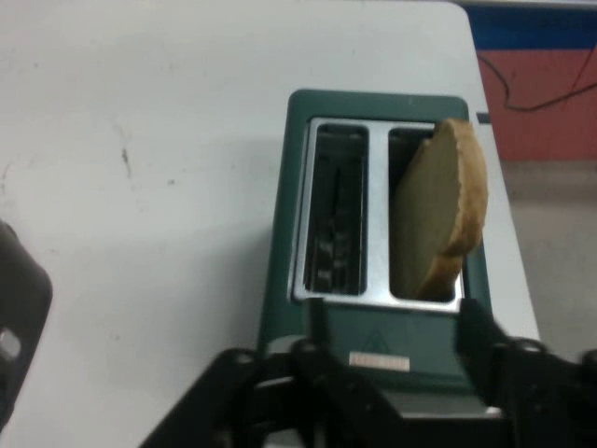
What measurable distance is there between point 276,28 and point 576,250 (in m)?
0.842

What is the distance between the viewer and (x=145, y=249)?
0.515 meters

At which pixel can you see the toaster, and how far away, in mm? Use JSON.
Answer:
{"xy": [379, 214], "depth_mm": 342}

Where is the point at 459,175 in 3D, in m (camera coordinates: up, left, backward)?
(0.025, -0.083, -0.293)

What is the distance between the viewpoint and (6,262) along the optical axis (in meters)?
0.418

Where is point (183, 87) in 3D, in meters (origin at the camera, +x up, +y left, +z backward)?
(0.153, 0.130, -0.638)

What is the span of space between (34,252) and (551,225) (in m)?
1.066

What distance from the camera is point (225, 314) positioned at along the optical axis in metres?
0.478

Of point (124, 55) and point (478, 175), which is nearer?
point (478, 175)

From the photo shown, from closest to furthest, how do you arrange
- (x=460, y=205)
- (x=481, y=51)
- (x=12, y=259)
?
(x=460, y=205), (x=12, y=259), (x=481, y=51)

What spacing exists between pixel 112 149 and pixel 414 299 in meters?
0.384

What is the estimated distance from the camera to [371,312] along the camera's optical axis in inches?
11.91

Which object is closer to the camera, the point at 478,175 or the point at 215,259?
the point at 478,175

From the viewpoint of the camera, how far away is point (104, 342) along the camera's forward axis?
0.463m

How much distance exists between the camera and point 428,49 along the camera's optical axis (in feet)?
2.216

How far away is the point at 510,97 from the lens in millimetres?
1168

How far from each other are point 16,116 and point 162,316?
302 millimetres

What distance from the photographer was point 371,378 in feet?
0.930
